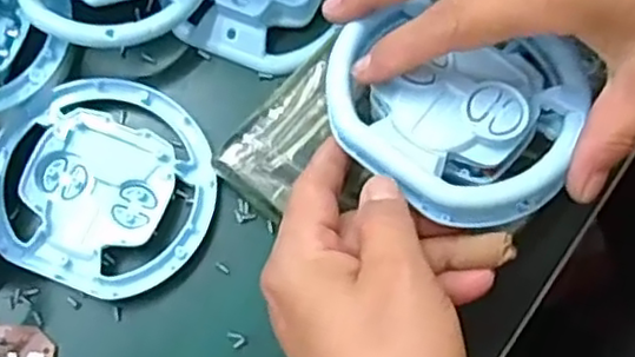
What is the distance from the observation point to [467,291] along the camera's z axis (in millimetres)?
304

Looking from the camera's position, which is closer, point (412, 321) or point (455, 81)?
point (412, 321)

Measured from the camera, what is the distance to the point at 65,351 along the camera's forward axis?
1.084 ft

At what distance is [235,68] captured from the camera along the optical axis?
1.225ft

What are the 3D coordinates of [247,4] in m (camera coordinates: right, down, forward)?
(-0.034, -0.083, 0.362)

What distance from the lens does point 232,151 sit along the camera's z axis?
33.4 cm

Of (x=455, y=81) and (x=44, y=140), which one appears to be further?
(x=44, y=140)

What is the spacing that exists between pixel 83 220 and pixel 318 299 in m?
0.14

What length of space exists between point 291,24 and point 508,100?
118 mm

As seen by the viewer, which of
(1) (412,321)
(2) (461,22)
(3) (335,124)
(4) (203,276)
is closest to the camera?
(1) (412,321)

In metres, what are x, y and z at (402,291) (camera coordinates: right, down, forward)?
(0.027, 0.037, 0.246)

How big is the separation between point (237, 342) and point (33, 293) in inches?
3.84

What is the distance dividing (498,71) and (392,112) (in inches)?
1.96

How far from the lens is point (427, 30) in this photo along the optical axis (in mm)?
286

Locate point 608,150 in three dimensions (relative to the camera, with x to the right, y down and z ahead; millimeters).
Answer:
(109, -10, 295)

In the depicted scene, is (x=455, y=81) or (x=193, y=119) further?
(x=193, y=119)

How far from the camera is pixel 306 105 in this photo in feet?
1.12

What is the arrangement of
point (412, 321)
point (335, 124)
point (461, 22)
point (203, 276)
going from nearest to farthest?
point (412, 321), point (461, 22), point (335, 124), point (203, 276)

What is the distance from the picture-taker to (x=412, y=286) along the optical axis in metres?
0.25

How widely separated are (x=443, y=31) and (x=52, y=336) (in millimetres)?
215

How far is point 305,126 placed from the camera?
339 mm

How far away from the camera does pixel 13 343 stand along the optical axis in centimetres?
32.7

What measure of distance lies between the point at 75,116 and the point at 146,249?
0.07 metres
